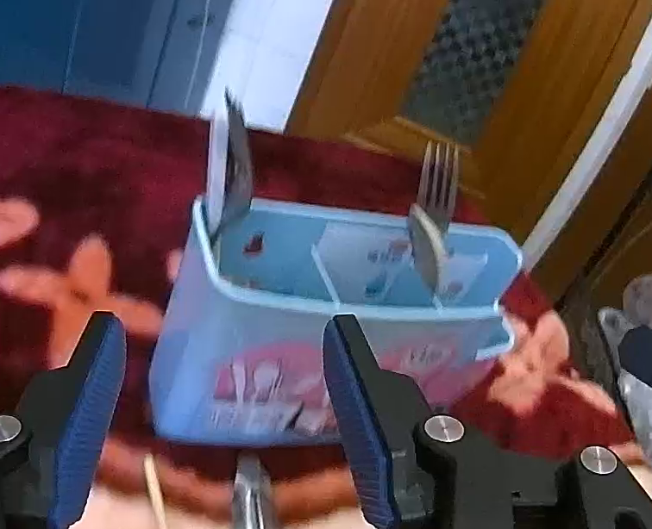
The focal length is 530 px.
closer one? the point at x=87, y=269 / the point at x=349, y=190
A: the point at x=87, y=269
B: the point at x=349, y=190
A
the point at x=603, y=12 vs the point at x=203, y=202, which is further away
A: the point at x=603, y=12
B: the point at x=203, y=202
A
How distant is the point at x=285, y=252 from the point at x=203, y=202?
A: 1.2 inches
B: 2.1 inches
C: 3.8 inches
B
